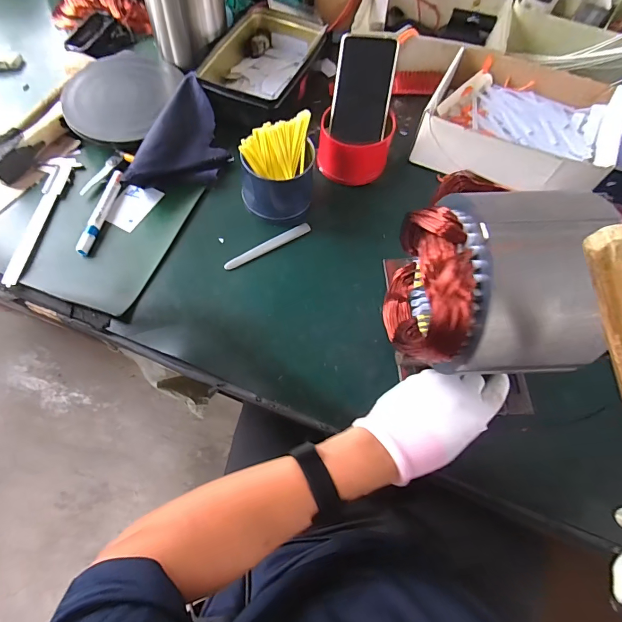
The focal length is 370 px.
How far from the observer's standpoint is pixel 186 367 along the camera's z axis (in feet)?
1.40

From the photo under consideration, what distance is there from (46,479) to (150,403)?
0.36 m

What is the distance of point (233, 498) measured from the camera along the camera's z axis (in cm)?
29.6

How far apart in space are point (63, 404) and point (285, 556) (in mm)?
1026

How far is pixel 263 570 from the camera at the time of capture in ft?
1.36

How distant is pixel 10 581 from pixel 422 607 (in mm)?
1185

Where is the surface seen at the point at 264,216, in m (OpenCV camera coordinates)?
(-0.071, -0.130, 0.539)

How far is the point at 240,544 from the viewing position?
281 millimetres

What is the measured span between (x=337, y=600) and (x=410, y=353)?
0.21m

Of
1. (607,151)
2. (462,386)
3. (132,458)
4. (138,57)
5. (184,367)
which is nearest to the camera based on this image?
(462,386)

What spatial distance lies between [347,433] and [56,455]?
1090 millimetres

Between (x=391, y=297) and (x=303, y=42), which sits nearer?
(x=391, y=297)

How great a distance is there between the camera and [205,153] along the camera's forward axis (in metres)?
0.56

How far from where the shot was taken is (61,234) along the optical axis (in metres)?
0.51

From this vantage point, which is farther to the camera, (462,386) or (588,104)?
(588,104)

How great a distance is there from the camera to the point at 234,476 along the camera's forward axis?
1.041 feet

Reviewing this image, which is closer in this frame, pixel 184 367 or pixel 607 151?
pixel 184 367

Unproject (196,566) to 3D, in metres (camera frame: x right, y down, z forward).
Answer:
(-0.087, 0.193, 0.258)

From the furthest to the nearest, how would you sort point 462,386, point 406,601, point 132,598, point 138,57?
point 138,57, point 462,386, point 406,601, point 132,598

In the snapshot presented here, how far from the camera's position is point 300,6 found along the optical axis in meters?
0.77

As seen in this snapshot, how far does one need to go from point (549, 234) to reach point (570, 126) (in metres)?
0.42

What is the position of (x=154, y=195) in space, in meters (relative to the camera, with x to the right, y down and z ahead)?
(-0.239, -0.169, 0.552)

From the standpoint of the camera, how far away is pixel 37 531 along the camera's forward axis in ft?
3.05
